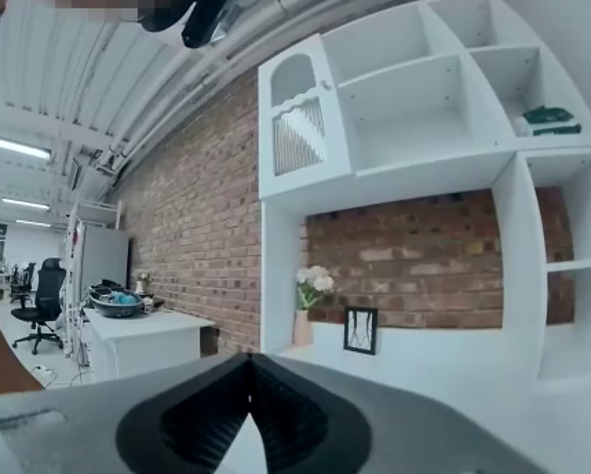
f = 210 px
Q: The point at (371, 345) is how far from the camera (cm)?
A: 64.9
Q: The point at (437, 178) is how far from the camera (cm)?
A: 56.6
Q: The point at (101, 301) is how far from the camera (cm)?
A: 95.3
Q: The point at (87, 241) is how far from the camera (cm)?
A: 151.9
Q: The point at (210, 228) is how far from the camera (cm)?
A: 134.1
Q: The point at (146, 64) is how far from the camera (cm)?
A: 138.5
